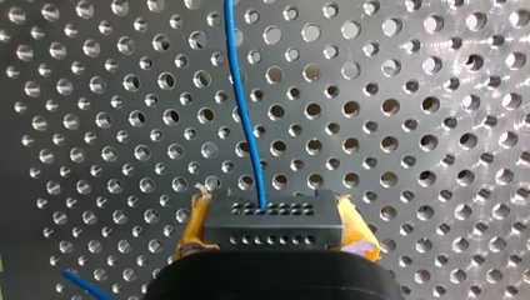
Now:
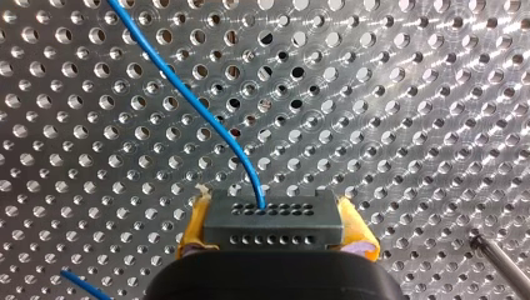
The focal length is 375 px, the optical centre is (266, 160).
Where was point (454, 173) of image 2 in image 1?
out of view
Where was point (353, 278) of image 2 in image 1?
on the gripper
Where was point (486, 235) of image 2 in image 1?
out of view
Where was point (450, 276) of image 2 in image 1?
out of view
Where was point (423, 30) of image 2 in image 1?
out of view
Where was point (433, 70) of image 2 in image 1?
out of view
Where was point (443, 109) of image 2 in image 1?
out of view
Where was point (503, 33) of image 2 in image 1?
out of view
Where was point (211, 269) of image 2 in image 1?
on the gripper
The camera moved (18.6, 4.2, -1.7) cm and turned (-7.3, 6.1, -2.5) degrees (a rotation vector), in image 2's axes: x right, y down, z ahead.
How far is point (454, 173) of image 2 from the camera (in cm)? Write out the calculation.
In image 1: out of view, so can't triangulate
Depth by eye ≈ 25.4 cm
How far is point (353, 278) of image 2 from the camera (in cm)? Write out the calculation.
In image 1: it moves with the camera, so can't triangulate
Depth by eye ≈ 8.2 cm
